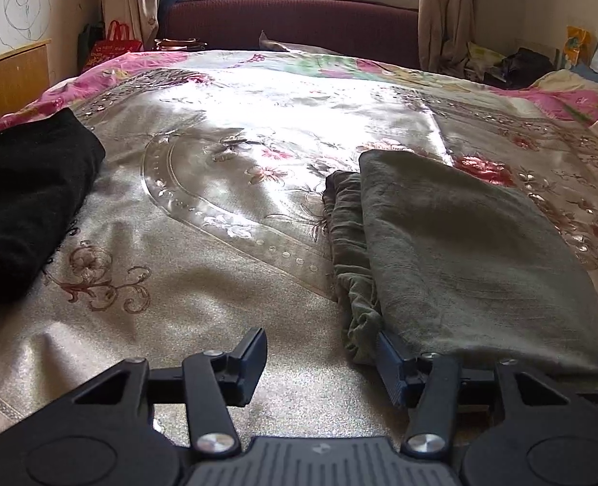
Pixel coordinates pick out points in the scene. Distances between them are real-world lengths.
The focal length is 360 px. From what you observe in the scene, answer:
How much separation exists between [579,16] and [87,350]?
2.232m

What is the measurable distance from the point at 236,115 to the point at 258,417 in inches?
16.63

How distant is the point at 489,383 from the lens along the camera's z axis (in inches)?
3.36

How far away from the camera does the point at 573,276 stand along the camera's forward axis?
0.694ft

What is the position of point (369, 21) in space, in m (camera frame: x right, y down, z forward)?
(0.407, -1.345, 1.845)

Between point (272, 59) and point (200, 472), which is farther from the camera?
point (272, 59)

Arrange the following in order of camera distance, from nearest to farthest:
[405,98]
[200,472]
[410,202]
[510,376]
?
1. [200,472]
2. [510,376]
3. [410,202]
4. [405,98]

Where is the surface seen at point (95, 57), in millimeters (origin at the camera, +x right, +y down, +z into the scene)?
(-1309, -1179, 1791)

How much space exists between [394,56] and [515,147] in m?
1.659

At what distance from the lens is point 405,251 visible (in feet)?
0.630

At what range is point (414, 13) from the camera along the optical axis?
1791 mm

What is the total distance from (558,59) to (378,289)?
2.127m

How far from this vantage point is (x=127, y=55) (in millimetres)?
1059

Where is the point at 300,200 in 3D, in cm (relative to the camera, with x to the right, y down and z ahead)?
(0.1, -3.6, 29.8)

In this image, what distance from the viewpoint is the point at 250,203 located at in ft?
0.954

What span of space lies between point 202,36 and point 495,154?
2.006 metres

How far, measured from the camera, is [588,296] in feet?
0.641

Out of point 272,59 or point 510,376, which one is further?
point 272,59

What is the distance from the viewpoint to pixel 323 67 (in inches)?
39.31

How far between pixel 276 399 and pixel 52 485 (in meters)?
0.130

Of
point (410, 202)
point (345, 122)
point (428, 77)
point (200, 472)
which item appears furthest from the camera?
point (428, 77)

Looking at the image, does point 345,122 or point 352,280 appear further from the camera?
point 345,122

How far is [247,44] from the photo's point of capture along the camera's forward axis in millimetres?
1916
